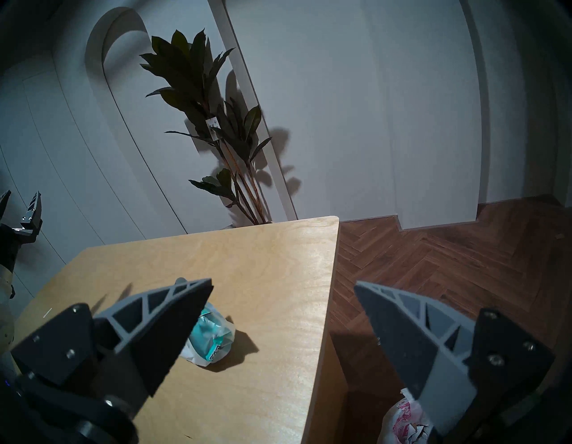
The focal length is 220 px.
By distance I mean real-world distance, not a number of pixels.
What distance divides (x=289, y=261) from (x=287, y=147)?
4.382ft

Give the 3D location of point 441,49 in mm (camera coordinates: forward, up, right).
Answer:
(850, 854, 787)

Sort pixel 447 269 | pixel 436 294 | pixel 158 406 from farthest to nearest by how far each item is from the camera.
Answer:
pixel 447 269
pixel 436 294
pixel 158 406

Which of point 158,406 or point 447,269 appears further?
point 447,269

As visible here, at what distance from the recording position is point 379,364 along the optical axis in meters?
0.809

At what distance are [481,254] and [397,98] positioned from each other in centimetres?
96.6

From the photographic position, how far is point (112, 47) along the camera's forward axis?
1.390 m

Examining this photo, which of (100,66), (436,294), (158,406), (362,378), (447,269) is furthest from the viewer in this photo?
(100,66)

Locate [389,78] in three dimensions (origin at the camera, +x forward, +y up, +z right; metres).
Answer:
(1.014, 0.741, 0.547)

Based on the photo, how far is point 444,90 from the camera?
3.134 feet

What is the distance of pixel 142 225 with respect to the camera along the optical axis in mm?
2202

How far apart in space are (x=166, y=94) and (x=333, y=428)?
5.208 ft

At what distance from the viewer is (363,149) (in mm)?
1424

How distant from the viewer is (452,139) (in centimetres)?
107.2

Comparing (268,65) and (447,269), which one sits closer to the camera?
(447,269)

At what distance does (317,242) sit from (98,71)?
2.403 metres

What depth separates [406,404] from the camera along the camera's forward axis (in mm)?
476

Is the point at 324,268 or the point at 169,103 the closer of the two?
the point at 324,268

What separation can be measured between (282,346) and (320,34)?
5.006 feet

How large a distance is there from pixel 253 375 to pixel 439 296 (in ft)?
3.556

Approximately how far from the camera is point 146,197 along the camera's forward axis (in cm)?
196.5

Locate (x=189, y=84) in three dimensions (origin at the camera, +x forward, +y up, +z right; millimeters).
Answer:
(1051, 719, -489)

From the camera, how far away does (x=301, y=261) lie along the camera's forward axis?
36.5 cm
